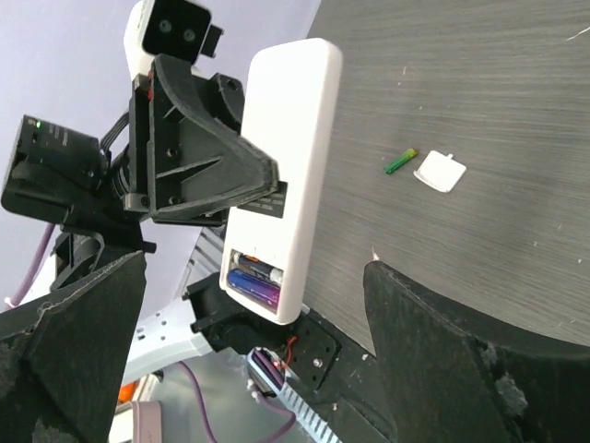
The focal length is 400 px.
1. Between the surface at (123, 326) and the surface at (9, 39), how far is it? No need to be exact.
58 centimeters
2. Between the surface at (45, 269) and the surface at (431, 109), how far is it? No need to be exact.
45 centimeters
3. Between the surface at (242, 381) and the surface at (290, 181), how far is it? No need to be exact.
50 centimeters
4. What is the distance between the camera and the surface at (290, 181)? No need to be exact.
18 centimeters
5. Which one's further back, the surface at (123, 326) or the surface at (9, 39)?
the surface at (9, 39)
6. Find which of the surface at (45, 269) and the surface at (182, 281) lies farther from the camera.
the surface at (182, 281)
